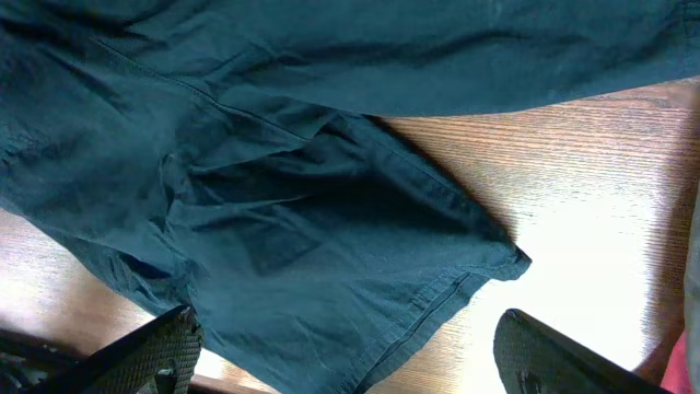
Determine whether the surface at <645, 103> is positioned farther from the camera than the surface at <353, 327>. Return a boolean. False
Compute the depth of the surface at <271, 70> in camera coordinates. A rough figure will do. 24 cm
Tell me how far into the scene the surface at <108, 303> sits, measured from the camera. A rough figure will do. 37 cm
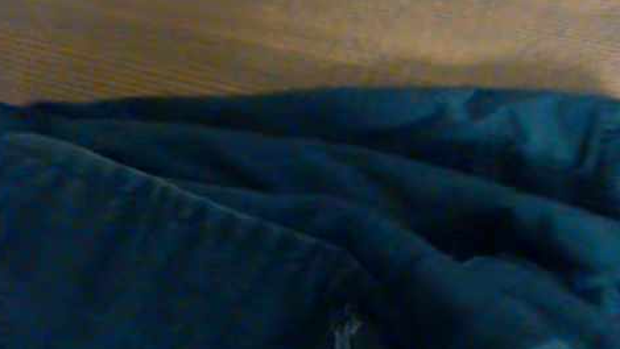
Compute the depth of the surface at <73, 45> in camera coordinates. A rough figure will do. 18 cm
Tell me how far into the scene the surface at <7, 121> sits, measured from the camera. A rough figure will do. 17 cm
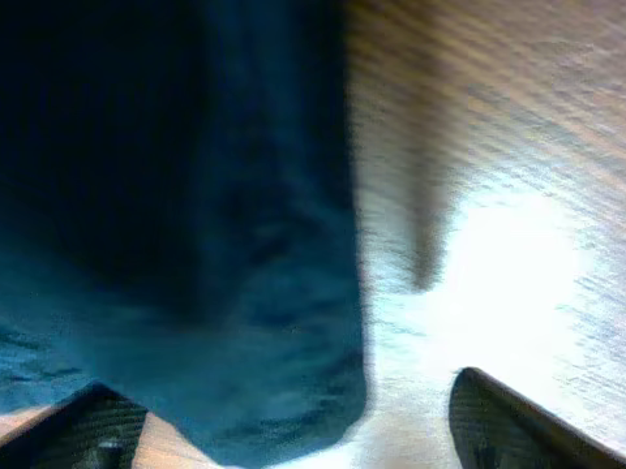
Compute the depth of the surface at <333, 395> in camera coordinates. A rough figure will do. 13 cm
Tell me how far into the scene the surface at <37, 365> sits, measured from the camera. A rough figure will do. 13 cm
